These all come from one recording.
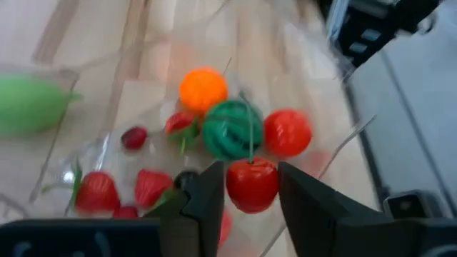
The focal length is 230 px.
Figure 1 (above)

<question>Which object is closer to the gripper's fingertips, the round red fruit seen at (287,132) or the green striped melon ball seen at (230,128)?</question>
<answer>The green striped melon ball.</answer>
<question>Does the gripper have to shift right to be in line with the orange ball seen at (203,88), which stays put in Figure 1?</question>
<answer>No.</answer>
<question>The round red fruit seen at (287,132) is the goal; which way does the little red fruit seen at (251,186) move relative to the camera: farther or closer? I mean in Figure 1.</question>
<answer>Farther.</answer>
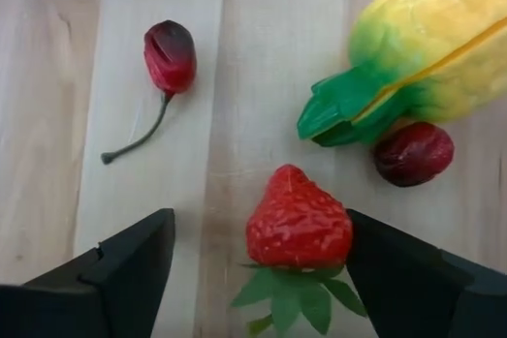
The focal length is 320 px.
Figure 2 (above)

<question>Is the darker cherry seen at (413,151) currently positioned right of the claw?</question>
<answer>Yes.</answer>
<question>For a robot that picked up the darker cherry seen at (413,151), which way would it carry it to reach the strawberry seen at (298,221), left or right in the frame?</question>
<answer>Left.</answer>
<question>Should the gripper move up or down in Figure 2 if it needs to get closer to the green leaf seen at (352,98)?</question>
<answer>Up.</answer>
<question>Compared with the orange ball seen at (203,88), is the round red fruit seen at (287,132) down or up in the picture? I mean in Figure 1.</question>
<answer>Down.</answer>
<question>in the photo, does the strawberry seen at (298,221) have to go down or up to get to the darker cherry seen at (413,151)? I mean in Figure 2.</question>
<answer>Up.</answer>
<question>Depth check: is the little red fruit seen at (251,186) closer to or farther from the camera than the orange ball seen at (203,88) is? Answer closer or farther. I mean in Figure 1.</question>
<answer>Closer.</answer>
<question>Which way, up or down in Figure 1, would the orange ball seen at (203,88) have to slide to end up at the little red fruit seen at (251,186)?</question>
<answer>Down.</answer>
